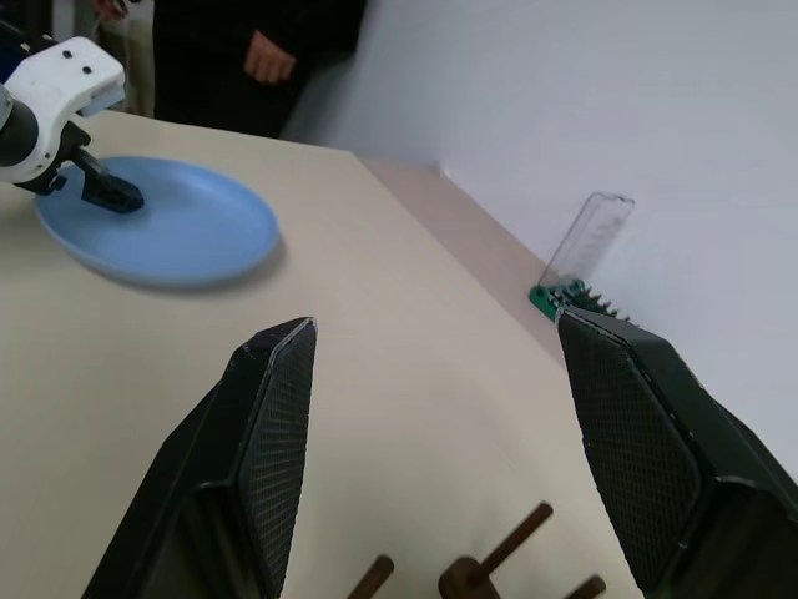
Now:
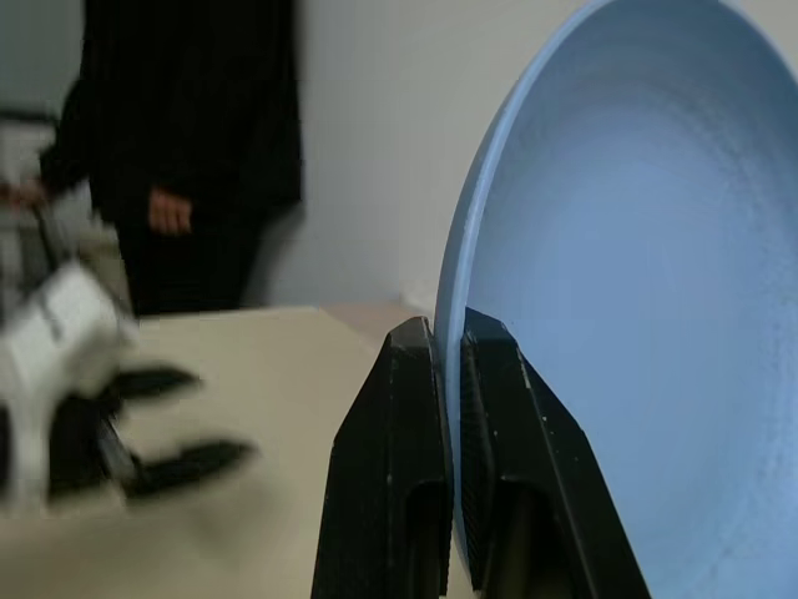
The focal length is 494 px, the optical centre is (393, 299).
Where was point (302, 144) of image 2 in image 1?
out of view
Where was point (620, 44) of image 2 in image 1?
out of view
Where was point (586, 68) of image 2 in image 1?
out of view
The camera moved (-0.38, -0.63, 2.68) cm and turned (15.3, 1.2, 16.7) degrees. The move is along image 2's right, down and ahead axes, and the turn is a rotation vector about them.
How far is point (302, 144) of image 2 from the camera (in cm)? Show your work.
In image 1: out of view, so can't triangulate
Estimated depth ≈ 107.0 cm
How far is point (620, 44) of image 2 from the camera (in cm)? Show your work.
In image 1: out of view, so can't triangulate
Estimated depth ≈ 12.1 cm
